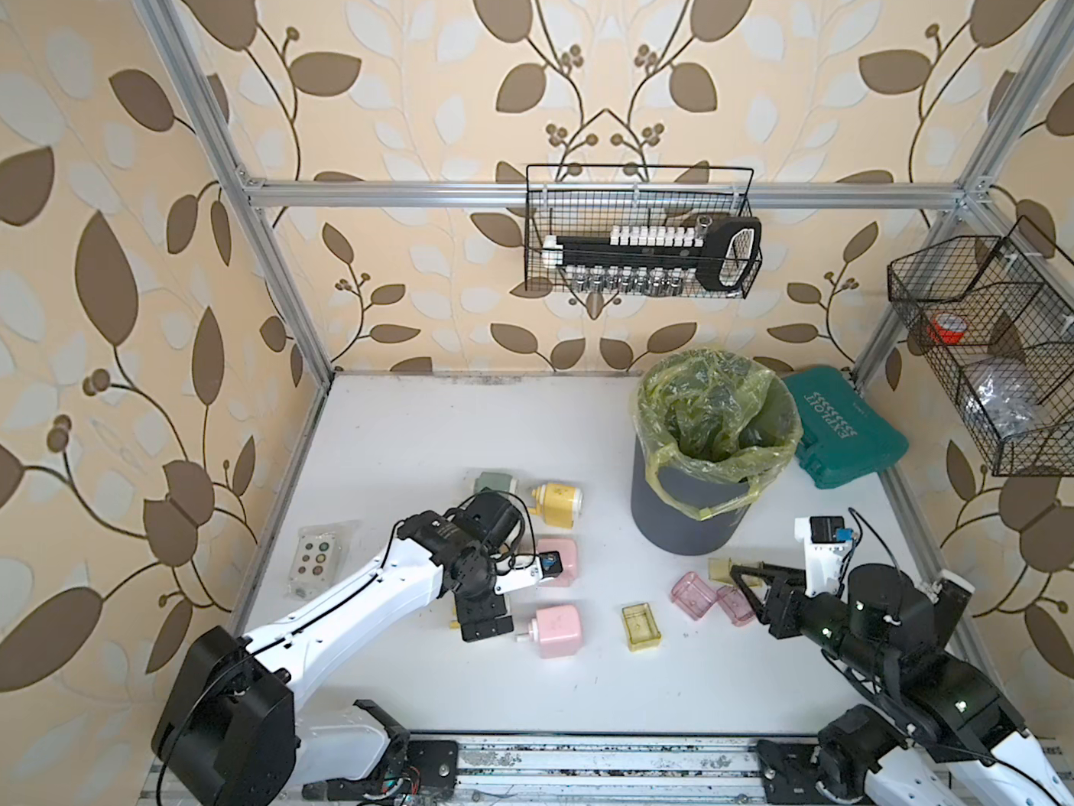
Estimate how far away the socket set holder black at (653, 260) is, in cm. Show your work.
Real span: about 11.3 cm
Edges: (651, 225), (655, 295)
Span in pixels = sqrt((655 - 651)^2 + (295 - 225)^2) = 70 px
Focal length: about 560 px
Depth = focal length * real span / span in pixels = 560 * 11.3 / 70 = 90.4 cm
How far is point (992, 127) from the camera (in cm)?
85.1
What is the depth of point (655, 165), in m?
0.91
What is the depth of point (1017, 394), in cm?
74.7
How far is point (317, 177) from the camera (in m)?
0.93
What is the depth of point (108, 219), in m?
0.68
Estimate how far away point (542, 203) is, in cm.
93.1
